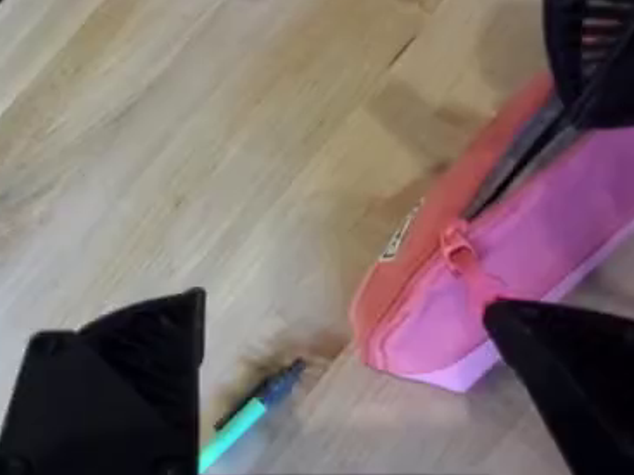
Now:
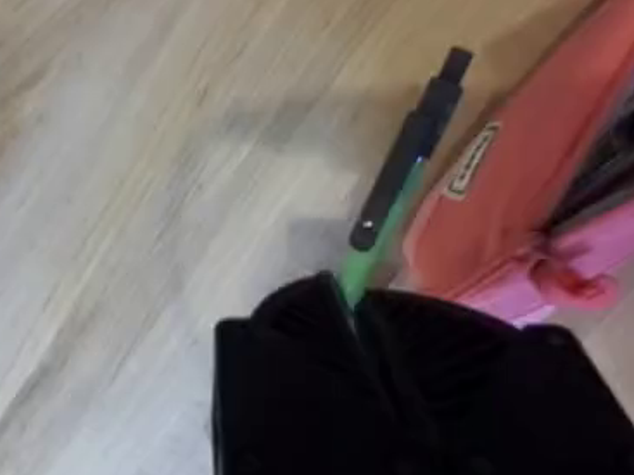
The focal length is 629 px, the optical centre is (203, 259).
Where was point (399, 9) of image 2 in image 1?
[337, 139]
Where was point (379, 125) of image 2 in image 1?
[322, 223]
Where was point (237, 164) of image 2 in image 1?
[202, 255]
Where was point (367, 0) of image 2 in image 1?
[312, 133]
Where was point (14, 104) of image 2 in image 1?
[24, 208]
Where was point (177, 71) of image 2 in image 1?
[159, 183]
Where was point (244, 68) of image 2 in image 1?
[214, 180]
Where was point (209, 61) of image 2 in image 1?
[187, 176]
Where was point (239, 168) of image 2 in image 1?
[203, 258]
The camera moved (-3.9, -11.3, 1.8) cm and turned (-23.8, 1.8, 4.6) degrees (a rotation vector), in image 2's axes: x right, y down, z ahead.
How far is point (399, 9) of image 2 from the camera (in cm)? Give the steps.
In image 1: (337, 139)
Lens distortion: small
With the camera's turn undone = (337, 139) rotated by (23.8, -1.8, -4.6) degrees = (317, -185)
Shift in y = -185 − 9 = -194 px
Pixels from centre = -185 − 259 = -444 px
Depth = (focal length × move down − pixels from centre × move ahead) / shift = (629 × (-11.3) − (-444) × 1.8) / (-194) = (-7107.7 − (-799.2)) / (-194) = -6308.5 / (-194) = 32.5 cm
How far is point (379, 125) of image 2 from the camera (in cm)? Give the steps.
In image 1: (322, 223)
Lens distortion: small
With the camera's turn undone = (322, 223) rotated by (23.8, -1.8, -4.6) degrees = (300, -72)
Shift in y = -72 − 125 = -197 px
Pixels from centre = -72 − 259 = -331 px
Depth = (focal length × move down − pixels from centre × move ahead) / shift = (629 × (-11.3) − (-331) × 1.8) / (-197) = (-7107.7 − (-595.8)) / (-197) = -6511.9 / (-197) = 33.1 cm
